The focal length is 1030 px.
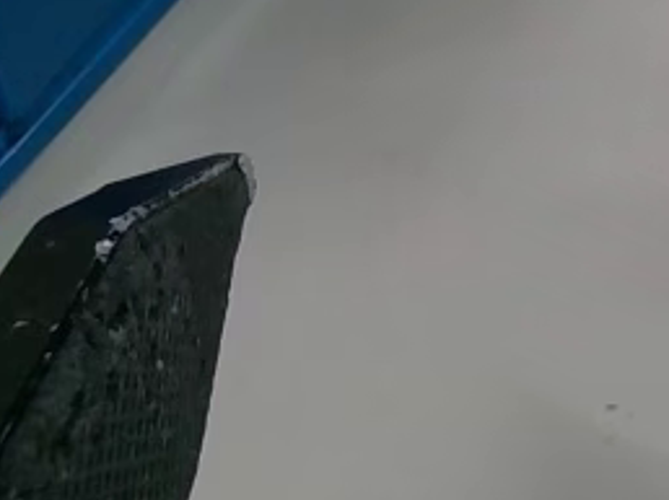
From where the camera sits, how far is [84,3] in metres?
0.16

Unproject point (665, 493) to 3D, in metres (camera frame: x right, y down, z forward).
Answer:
(0.044, 0.032, 0.135)

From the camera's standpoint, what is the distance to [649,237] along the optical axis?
15.4 centimetres

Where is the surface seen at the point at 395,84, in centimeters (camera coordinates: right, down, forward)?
(1.0, -2.8, 17.2)

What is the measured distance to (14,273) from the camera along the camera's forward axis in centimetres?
7.6

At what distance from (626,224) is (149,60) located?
84 mm

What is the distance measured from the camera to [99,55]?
171 mm

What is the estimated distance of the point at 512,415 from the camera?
14.1cm

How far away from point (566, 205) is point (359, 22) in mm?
51

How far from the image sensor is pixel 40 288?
7.3cm

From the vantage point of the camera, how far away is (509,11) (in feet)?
0.59

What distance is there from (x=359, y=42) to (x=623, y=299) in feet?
0.21

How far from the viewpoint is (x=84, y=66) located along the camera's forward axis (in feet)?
0.55

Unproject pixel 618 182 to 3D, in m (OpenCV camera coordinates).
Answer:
(0.045, -0.011, 0.159)

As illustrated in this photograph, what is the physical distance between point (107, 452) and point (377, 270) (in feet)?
0.27

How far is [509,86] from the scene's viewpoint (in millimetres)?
170
